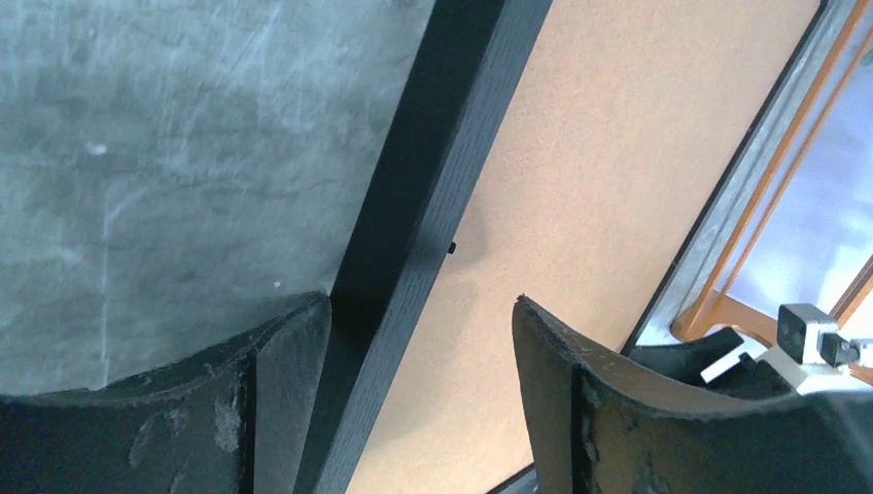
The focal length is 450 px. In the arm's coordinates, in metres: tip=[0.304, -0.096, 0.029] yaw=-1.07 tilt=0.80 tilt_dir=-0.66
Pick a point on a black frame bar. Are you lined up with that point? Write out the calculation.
Black frame bar: pixel (480, 35)
Going straight down, the gripper lands at: (411, 297)
Offset right in the image ≈ 0.029 m
Offset up in the image ≈ 0.078 m
Image right, in the arm's axes = (cos(yaw), sin(yaw)) = (cos(-1.07), sin(-1.07)) = (0.480, -0.877)
Image up, in the arm's axes = (-sin(yaw), cos(yaw)) = (0.877, 0.480)
Move = offset right · image right + offset up · image up = 0.029 · (0.480, -0.877) + 0.078 · (0.877, 0.480) = (0.082, 0.012) m
Goal = tip + move = (0.304, -0.096) + (0.082, 0.012) = (0.386, -0.084) m
Length of the move = √(0.082² + 0.012²) = 0.083 m
Lined up (within 0.02 m)? 0.083 ≥ 0.02, so no
